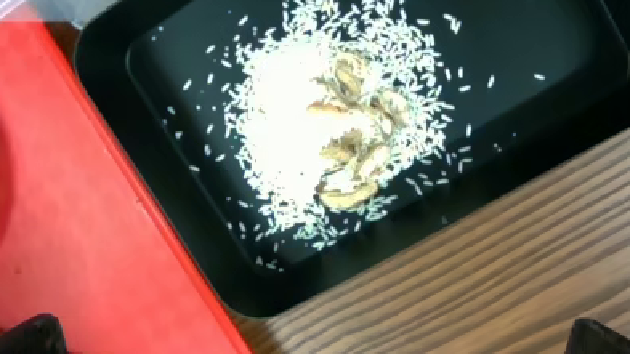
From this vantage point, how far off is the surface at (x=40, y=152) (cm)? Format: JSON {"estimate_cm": 32.4}
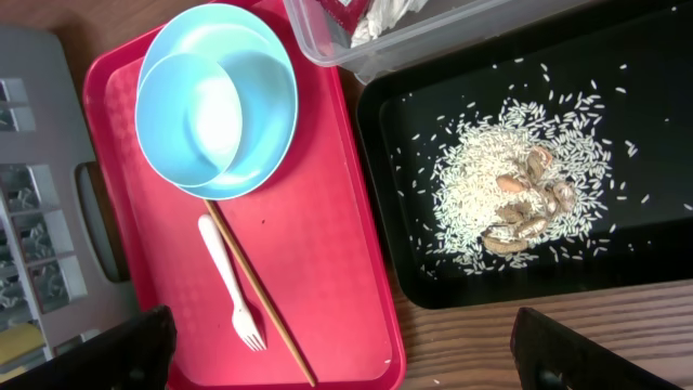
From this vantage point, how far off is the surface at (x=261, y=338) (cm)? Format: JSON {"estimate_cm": 37.5}
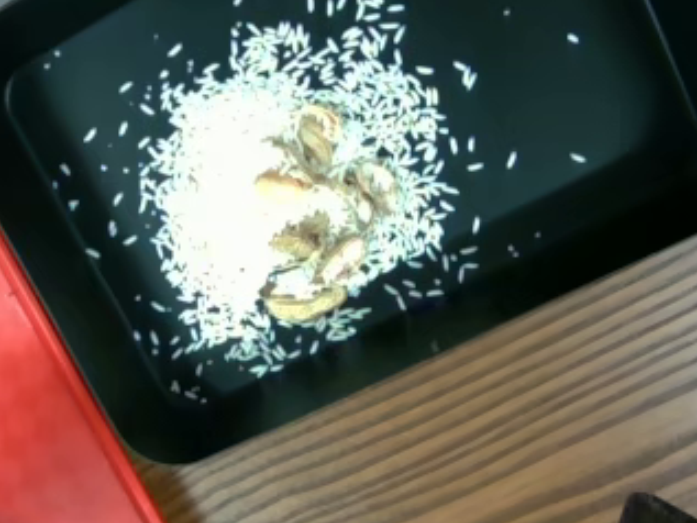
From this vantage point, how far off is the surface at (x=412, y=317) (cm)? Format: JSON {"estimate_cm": 30.5}
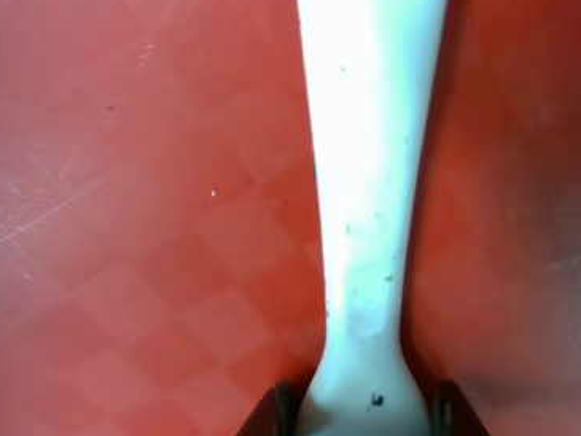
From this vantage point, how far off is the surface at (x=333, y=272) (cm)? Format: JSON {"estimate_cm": 8.0}
